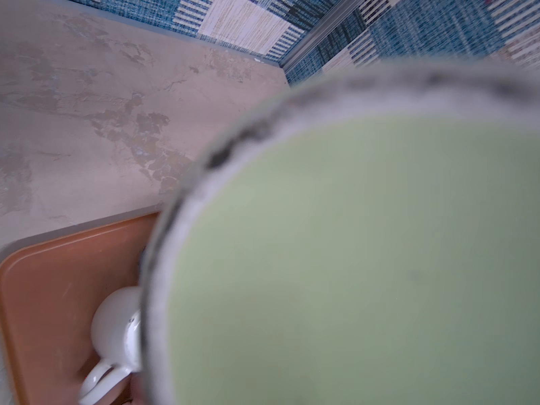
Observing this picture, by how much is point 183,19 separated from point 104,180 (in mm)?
401

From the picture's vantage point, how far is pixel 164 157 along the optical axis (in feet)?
1.236

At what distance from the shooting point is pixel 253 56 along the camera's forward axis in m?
0.669

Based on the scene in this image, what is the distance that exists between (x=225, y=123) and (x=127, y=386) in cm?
45.5

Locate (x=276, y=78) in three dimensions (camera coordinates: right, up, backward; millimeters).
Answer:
(15, 366, -710)

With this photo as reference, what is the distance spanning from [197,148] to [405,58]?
22.27 inches

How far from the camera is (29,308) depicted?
0.219m

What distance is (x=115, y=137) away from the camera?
32.7 centimetres

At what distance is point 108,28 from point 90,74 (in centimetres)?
10.8

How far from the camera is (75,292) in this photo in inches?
9.82

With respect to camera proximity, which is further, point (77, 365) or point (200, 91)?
point (200, 91)

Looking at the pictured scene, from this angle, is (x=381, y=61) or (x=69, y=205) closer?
(x=69, y=205)

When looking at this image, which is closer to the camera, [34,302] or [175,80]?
[34,302]

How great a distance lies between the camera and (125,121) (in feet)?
1.128

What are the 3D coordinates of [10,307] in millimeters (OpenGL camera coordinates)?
(-272, -104, -209)

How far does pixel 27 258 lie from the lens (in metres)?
0.226

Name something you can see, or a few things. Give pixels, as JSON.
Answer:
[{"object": "blurred green disc", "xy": [370, 262]}]

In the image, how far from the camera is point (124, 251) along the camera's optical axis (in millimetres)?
297
